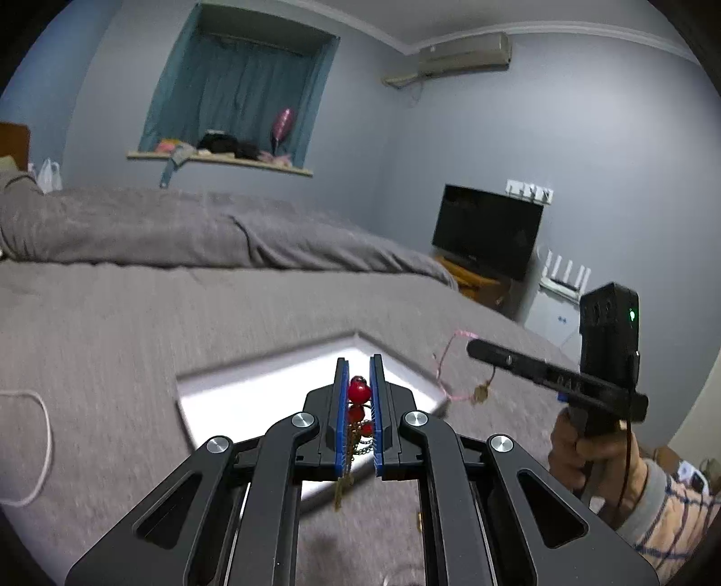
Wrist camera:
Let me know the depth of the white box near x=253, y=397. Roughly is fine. 0.3 metres
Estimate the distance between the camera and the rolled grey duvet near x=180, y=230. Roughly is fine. 0.6 metres
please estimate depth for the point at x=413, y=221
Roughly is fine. 2.3 metres
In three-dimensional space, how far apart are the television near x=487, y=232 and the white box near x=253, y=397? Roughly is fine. 1.6 metres
